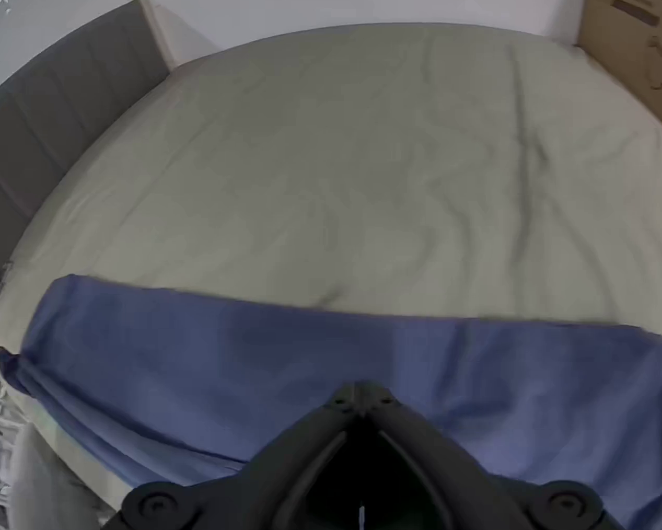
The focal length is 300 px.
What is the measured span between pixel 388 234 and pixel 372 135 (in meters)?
0.160

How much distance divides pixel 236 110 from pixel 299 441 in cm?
52.7

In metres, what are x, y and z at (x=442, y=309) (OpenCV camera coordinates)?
(0.079, 0.032, 0.200)

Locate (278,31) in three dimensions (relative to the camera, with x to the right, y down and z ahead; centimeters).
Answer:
(-20.1, -80.2, 81.4)

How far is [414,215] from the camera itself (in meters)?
0.254

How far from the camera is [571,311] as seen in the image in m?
0.173

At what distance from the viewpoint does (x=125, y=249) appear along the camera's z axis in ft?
1.036

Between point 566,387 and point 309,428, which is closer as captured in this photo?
point 309,428

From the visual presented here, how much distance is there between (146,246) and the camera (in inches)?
12.13

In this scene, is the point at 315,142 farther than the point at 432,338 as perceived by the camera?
Yes

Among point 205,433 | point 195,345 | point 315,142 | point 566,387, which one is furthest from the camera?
point 315,142

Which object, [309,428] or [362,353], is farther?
[362,353]

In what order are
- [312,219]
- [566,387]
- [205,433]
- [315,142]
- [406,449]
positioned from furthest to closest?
[315,142]
[312,219]
[205,433]
[566,387]
[406,449]

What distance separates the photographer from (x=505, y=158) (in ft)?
0.903

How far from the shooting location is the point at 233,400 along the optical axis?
18.6cm

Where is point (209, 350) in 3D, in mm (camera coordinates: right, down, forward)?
(-94, 65, 212)

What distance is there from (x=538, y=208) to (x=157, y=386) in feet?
1.215

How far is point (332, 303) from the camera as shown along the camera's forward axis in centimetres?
22.1

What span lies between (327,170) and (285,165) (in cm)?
5.5

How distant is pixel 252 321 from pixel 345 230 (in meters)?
0.110

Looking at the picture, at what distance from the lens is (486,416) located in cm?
14.8

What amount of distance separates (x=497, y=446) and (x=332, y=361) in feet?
0.392

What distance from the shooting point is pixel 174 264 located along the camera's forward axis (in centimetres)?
28.0
